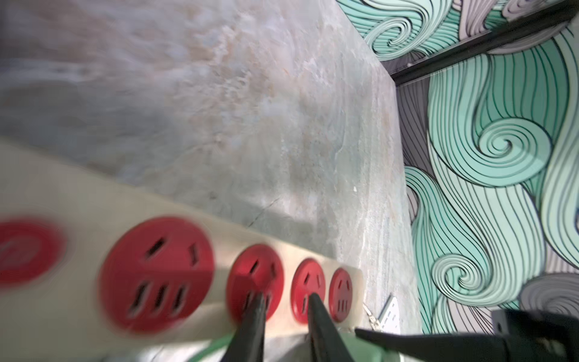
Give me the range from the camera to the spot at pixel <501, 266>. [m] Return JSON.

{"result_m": 0.453}

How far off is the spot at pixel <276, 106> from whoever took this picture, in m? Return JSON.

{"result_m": 0.175}

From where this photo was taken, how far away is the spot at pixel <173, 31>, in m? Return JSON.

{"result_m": 0.115}

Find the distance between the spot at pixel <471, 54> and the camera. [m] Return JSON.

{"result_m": 0.465}

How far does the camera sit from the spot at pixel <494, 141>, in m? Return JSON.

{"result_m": 0.457}

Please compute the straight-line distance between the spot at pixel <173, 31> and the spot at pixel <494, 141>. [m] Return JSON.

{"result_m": 0.635}

